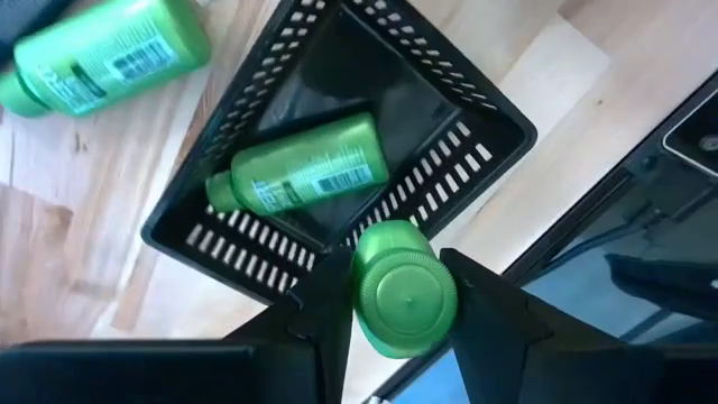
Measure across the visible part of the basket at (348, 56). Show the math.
Physical size ~ 11.1 cm
Opposite edges: (226, 92), (444, 225)
Size in pixels = sqrt((444 - 226)**2 + (225 - 92)**2) = 255 px
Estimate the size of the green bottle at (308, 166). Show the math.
Physical size ~ 9.2 cm
Opposite edges: (208, 195), (379, 146)
Size in pixels = sqrt((379 - 208)**2 + (195 - 146)**2) = 178 px
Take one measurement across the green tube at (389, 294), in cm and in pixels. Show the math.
Physical size ~ 2.2 cm
Opposite edges: (358, 316), (439, 261)
Size in pixels = sqrt((439 - 358)**2 + (316 - 261)**2) = 98 px
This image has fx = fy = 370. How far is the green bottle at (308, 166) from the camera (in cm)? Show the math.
Depth = focal length * physical size / size in pixels = 370 * 9.2 / 178 = 19.1 cm
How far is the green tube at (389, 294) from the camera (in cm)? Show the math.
Depth = focal length * physical size / size in pixels = 370 * 2.2 / 98 = 8.3 cm
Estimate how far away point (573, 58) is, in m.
0.189
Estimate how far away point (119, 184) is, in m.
0.218
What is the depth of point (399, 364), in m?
0.316
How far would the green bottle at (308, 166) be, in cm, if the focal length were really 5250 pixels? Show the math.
Depth = focal length * physical size / size in pixels = 5250 * 9.2 / 178 = 271.3 cm
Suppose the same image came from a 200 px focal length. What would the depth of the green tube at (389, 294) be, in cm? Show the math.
Depth = focal length * physical size / size in pixels = 200 * 2.2 / 98 = 4.5 cm
